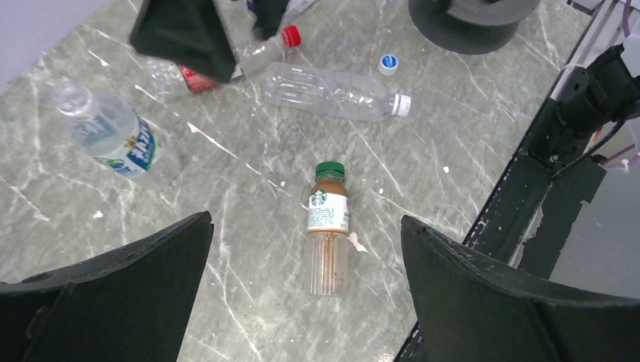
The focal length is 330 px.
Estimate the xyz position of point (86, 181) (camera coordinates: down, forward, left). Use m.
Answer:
(0.001, 0.464, 0.336)

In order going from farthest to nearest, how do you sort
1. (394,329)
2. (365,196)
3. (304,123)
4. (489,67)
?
1. (489,67)
2. (304,123)
3. (365,196)
4. (394,329)

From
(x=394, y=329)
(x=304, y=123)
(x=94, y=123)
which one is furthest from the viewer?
(x=304, y=123)

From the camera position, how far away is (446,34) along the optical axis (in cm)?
55.6

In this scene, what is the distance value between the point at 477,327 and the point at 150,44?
0.235 metres

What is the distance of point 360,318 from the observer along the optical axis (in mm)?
423

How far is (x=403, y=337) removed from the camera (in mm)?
418

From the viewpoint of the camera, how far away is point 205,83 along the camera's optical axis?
0.492m

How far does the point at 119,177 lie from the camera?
1.535 feet

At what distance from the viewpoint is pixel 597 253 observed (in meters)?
0.460

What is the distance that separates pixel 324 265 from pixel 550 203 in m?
0.350

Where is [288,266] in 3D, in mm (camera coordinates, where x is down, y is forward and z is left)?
(115, 440, 43)

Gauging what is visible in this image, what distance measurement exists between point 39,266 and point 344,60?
0.532 metres

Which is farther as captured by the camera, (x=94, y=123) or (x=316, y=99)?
(x=316, y=99)

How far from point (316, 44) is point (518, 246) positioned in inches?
17.38

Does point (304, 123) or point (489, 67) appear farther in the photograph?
point (489, 67)

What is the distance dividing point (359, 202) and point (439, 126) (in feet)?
0.596

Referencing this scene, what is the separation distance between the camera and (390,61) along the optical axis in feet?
1.750

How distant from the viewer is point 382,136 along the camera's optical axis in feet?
1.659

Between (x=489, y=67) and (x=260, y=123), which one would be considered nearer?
(x=260, y=123)

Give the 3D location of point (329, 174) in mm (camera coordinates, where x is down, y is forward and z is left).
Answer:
(-8, 438, -13)

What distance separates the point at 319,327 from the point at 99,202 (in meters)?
0.350

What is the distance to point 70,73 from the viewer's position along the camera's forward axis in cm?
51.8
